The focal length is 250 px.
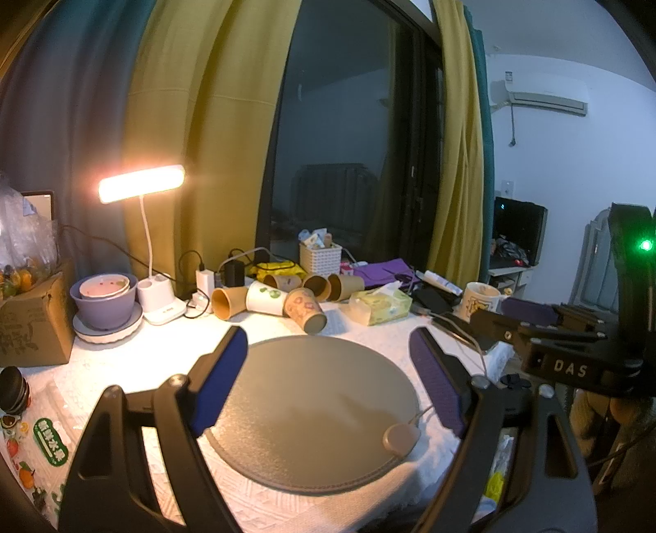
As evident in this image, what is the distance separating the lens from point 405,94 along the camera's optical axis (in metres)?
1.071

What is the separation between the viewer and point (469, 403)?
68mm

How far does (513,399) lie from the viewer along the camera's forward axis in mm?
65

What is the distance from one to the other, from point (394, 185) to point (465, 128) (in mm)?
515

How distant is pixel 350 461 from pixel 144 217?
19.69 inches

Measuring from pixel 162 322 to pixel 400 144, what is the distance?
4.182 ft

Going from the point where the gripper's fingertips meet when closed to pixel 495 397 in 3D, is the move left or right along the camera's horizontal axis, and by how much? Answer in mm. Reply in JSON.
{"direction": "right", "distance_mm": 60}

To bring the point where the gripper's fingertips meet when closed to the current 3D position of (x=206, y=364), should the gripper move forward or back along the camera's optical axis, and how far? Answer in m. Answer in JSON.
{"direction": "back", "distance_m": 0.046}

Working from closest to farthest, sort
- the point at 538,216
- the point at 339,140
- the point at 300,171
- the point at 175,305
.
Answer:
the point at 175,305 → the point at 300,171 → the point at 339,140 → the point at 538,216

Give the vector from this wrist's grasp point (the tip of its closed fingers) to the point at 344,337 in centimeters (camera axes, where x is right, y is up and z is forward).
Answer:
(3.6, -10.8, 35.3)

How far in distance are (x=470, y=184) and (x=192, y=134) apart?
1219mm

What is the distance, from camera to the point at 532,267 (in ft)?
4.470

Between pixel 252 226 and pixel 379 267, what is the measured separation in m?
0.414

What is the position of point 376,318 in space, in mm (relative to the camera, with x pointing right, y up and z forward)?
(109, -115, 526)

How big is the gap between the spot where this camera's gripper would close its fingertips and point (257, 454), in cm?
21.1

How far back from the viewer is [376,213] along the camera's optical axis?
1.197 m

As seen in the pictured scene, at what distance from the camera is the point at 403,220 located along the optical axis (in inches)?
48.74

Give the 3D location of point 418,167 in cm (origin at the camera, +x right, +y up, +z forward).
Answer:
(47.3, 50.2, 115.7)

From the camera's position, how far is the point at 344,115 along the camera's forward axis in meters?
0.861

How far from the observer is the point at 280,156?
732mm

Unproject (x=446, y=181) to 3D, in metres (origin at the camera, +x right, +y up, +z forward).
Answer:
(0.585, 0.406, 1.070)

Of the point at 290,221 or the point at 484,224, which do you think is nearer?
the point at 290,221

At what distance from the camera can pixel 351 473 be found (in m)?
0.201

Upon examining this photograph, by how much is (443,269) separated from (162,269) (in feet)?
3.948

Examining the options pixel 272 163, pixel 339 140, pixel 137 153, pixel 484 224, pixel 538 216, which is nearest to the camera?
pixel 137 153

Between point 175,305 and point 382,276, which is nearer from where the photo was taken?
point 175,305

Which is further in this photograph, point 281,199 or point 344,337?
point 281,199
